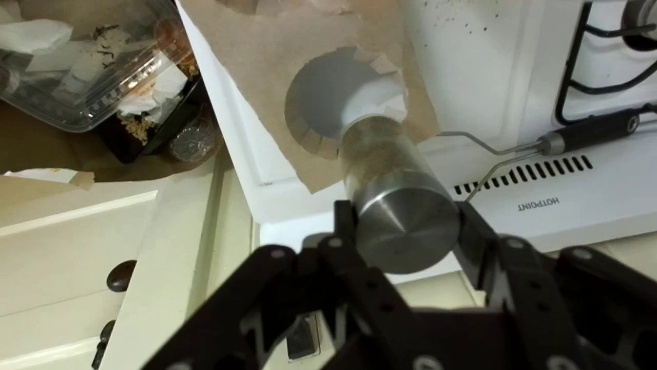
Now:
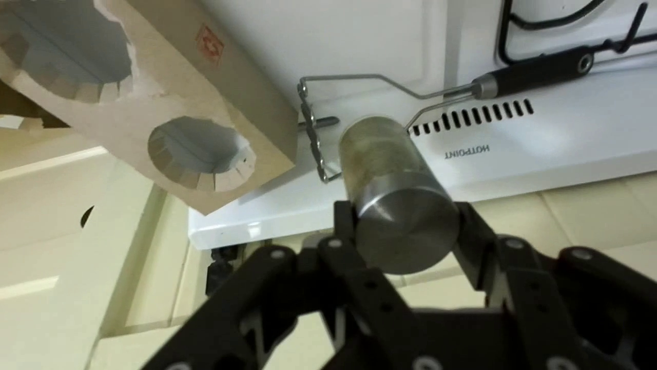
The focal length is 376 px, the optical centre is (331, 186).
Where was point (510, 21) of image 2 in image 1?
[570, 88]
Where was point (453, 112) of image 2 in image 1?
[518, 167]
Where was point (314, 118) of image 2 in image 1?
hidden
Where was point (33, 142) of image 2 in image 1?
[32, 196]
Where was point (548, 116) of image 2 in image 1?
[606, 171]
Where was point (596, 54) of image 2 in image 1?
[641, 116]
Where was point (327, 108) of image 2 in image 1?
hidden
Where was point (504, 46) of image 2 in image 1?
[562, 109]
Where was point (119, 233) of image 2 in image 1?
[173, 290]
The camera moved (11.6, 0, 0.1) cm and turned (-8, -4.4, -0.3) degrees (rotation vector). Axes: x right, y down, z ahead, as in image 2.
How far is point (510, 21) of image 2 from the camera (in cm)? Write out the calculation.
Same point in image 1: (570, 88)
Lens distortion: small
Corrected for the turn = (570, 88) rotated by (8, 4.4, 0.3) degrees = (627, 23)
Parallax in x = 627 - 510 = 117 px
Pixels from centre = 627 - 331 = 296 px
Depth = (focal length × move right - pixels from centre × move ahead) / parallax = (376 × 11.6 - 296 × 0.1) / 117 = (4361.6 - 29.6) / 117 = 4332 / 117 = 37.0 cm
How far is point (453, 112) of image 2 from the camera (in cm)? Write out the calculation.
Same point in image 1: (518, 167)
Lens distortion: small
Corrected for the turn = (518, 167) rotated by (8, 4.4, 0.3) degrees = (559, 113)
Parallax in x = 559 - 453 = 106 px
Pixels from centre = 559 - 331 = 228 px
Depth = (focal length × move right - pixels from centre × move ahead) / parallax = (376 × 11.6 - 228 × 0.1) / 106 = (4361.6 - 22.8) / 106 = 4338.8 / 106 = 40.9 cm
